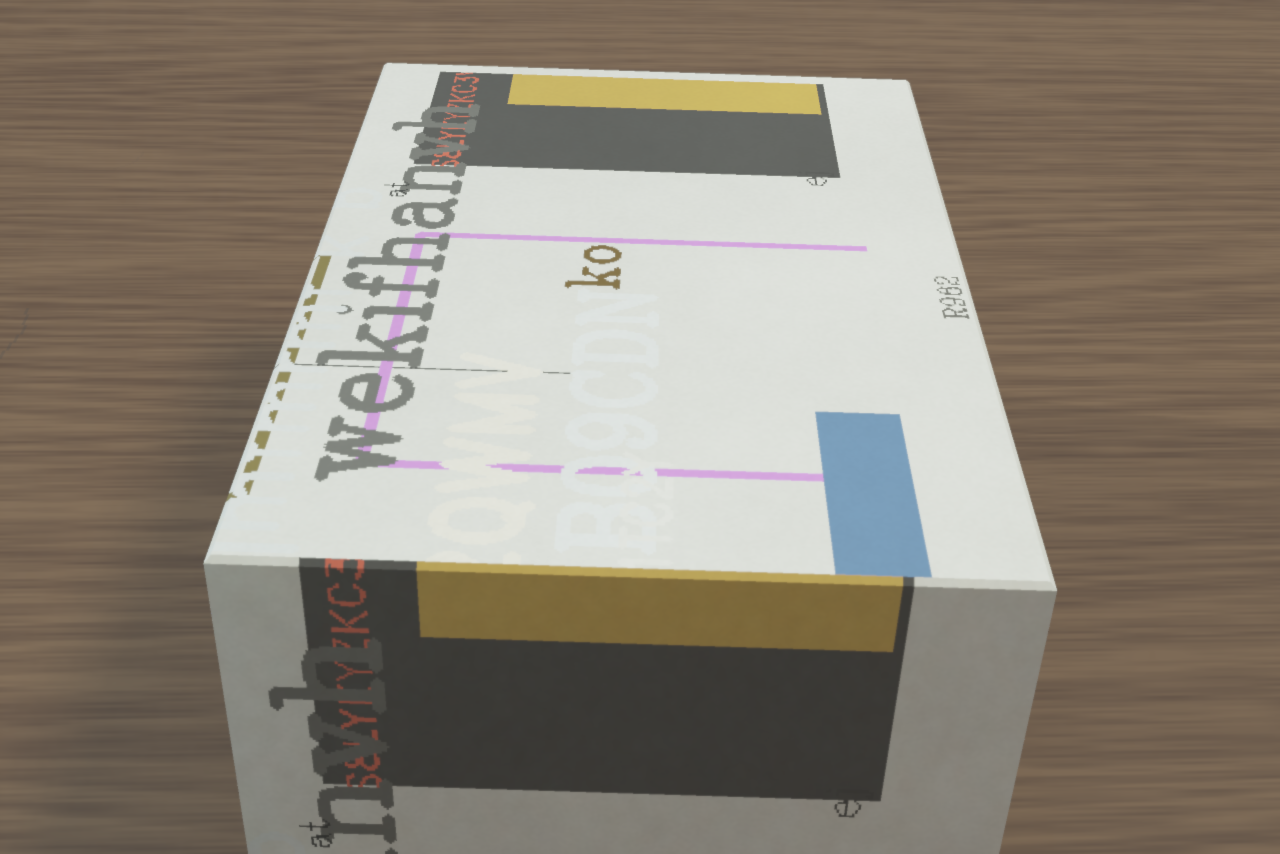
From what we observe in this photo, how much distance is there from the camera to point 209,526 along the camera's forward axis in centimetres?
31.8

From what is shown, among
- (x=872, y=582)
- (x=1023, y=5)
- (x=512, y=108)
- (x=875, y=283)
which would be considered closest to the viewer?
(x=872, y=582)

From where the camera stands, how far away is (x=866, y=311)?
9.98 inches

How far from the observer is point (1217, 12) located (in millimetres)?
559

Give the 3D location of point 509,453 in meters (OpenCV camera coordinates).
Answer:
(-0.017, 0.003, 0.221)

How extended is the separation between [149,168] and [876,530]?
293mm

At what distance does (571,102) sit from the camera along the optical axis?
0.314 m

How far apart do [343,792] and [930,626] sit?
8.1cm

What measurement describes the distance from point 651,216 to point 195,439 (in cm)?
11.9

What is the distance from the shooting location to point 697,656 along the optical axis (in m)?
0.209

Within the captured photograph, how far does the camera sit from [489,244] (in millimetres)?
267

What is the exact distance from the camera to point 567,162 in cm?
29.3

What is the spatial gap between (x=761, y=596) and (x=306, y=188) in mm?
266

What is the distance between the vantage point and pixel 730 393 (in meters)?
0.234

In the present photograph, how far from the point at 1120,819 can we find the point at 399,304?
0.453ft

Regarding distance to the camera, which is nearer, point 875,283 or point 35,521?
point 875,283

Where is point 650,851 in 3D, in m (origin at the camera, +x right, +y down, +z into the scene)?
(0.001, 0.058, 0.229)

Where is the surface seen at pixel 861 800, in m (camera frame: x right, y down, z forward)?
(0.029, 0.050, 0.223)

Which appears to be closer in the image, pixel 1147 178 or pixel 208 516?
pixel 208 516

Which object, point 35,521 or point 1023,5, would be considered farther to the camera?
point 1023,5

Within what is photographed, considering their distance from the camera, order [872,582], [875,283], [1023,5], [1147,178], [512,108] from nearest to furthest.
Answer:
[872,582], [875,283], [512,108], [1147,178], [1023,5]

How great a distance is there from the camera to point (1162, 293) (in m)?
0.402
